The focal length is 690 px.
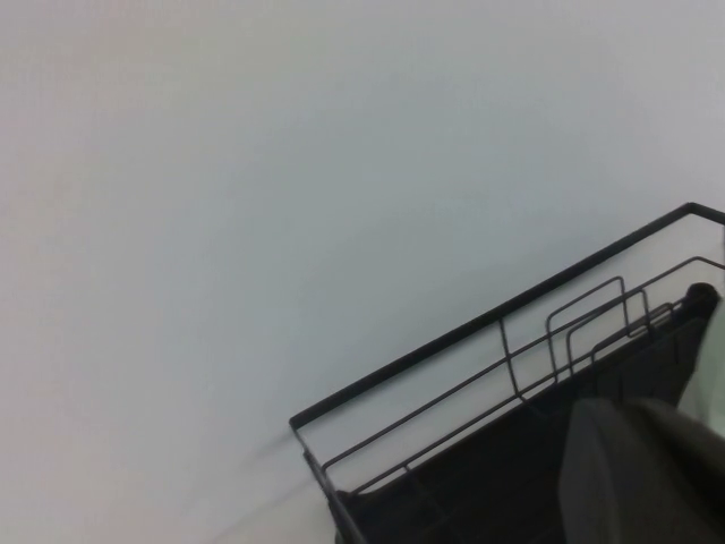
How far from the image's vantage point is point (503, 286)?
1.634 feet

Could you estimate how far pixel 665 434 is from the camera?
0.318 feet

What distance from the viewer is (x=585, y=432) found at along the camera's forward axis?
0.104 meters

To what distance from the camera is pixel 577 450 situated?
0.108 metres

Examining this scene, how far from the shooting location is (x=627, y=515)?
0.252 feet

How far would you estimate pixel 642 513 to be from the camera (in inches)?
3.03

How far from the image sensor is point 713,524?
76mm

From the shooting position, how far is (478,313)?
49.5cm

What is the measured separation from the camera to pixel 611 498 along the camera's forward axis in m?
0.082
